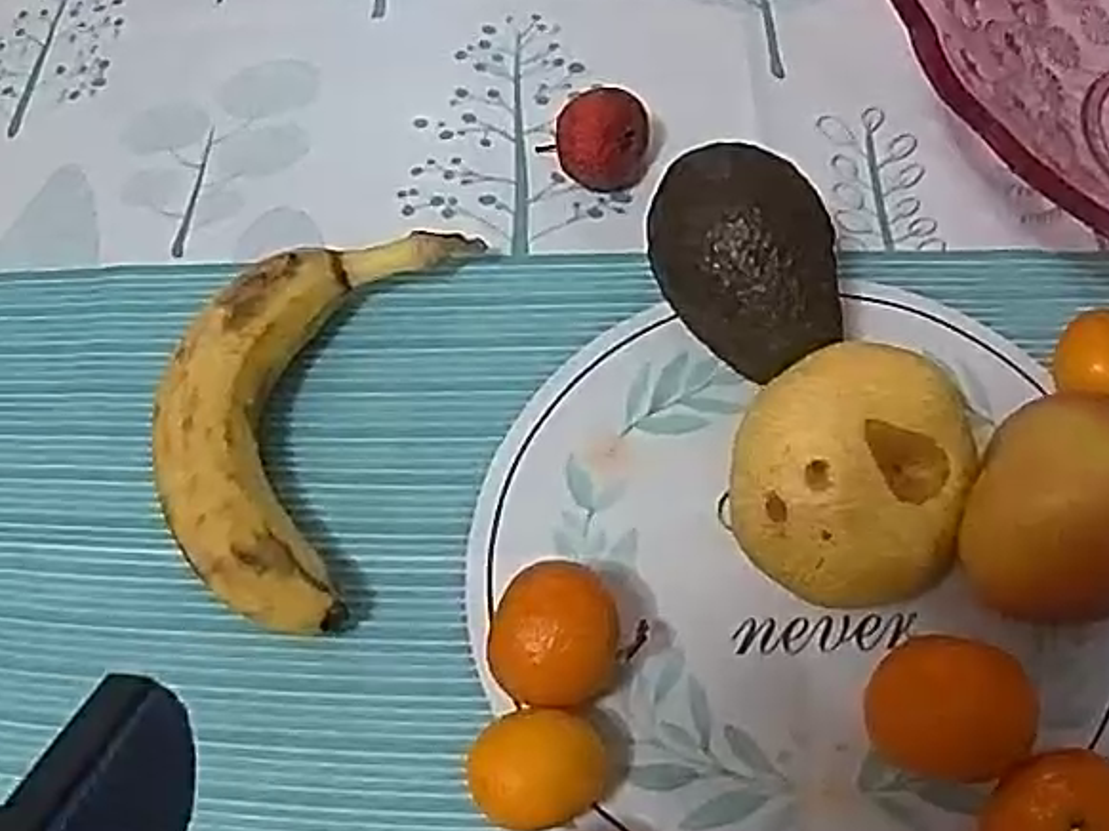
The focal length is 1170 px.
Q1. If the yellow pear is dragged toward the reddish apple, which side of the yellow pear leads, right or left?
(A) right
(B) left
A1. A

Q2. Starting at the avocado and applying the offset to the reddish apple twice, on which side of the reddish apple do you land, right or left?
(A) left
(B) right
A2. B

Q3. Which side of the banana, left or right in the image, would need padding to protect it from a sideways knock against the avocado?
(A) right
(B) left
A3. A

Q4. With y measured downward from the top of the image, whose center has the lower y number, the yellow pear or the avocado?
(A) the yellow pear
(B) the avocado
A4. B

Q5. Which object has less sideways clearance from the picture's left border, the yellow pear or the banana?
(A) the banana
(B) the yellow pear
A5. A

